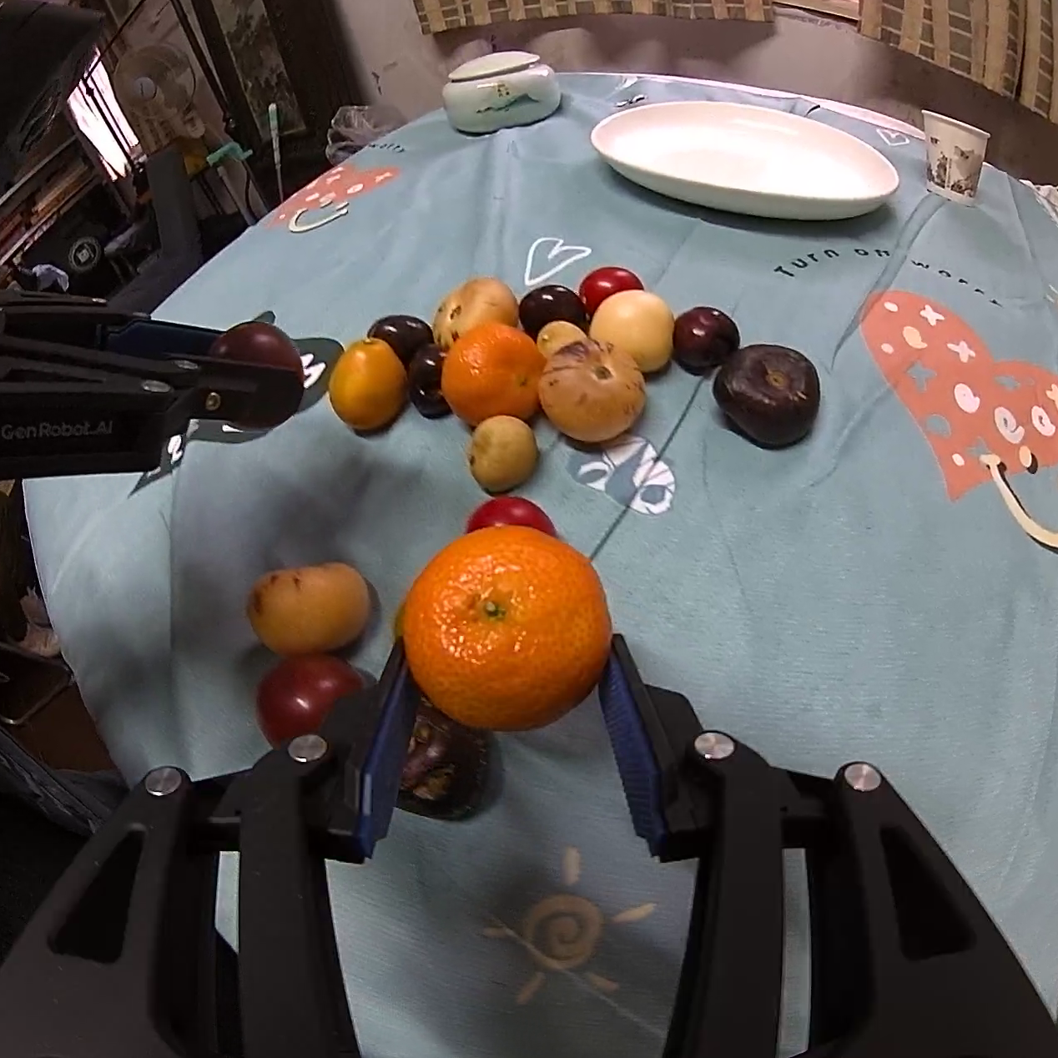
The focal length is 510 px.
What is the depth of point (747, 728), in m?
0.140
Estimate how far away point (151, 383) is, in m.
0.089
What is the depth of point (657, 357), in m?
0.209
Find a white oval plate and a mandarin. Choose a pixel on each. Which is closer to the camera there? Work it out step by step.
White oval plate: pixel (730, 157), depth ≈ 32.7 cm
Mandarin: pixel (508, 628), depth ≈ 9.6 cm
Depths: 9.6 < 32.7
Answer: mandarin
